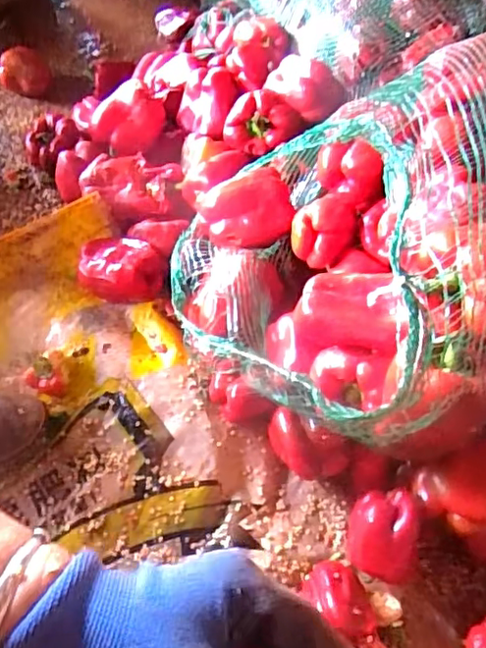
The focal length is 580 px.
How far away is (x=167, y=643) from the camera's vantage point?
24.9 centimetres

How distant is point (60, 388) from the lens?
693mm

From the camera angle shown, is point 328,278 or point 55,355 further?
point 55,355

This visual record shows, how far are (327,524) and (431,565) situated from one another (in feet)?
0.374

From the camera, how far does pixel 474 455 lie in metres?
0.593

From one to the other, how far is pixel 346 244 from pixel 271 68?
0.325 m

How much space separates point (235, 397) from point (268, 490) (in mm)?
109

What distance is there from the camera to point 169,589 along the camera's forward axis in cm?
26.6

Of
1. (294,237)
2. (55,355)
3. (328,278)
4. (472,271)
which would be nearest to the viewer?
(472,271)

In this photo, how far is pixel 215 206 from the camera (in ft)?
2.257

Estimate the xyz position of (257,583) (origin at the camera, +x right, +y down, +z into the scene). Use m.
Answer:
(0.006, 0.116, 0.272)

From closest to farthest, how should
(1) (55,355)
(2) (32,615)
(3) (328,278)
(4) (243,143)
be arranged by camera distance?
1. (2) (32,615)
2. (3) (328,278)
3. (1) (55,355)
4. (4) (243,143)

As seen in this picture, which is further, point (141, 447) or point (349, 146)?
point (141, 447)

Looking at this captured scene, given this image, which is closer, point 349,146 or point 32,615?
point 32,615

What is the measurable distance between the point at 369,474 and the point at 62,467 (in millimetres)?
341

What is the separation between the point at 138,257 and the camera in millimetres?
737

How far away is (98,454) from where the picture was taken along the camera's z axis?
26.25 inches

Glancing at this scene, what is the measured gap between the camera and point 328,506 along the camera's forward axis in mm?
664

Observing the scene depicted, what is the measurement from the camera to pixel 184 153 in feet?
2.725

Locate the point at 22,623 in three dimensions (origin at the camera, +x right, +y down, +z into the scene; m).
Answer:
(-0.092, 0.124, 0.250)

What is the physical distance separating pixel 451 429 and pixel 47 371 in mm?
448

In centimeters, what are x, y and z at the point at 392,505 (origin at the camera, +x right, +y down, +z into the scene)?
(14.7, 17.7, 59.5)

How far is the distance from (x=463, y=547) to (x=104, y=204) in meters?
0.599
